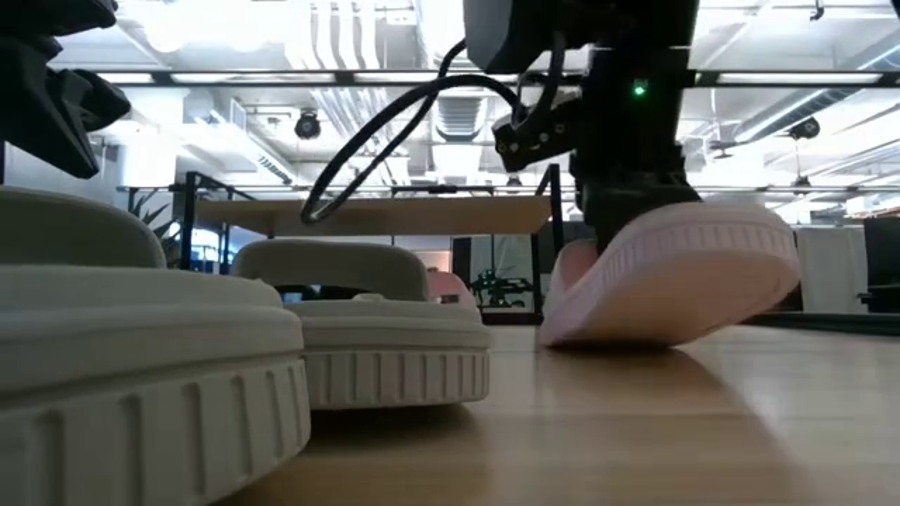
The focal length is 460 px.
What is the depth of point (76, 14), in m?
0.308
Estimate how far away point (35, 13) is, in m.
0.295
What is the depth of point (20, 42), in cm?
26.9
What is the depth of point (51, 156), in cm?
28.7
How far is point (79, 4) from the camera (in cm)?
30.1
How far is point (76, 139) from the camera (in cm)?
29.4
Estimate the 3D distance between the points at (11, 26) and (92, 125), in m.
0.100
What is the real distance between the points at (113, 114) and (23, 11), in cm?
9.9
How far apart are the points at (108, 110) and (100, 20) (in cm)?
8.5
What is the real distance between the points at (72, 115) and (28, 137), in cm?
3.2
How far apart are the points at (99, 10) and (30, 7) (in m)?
0.036
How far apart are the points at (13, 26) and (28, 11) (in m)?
0.013
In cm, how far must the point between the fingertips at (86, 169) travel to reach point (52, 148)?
2.0
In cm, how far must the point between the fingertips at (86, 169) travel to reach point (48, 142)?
2.4
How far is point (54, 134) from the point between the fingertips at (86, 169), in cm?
2.5
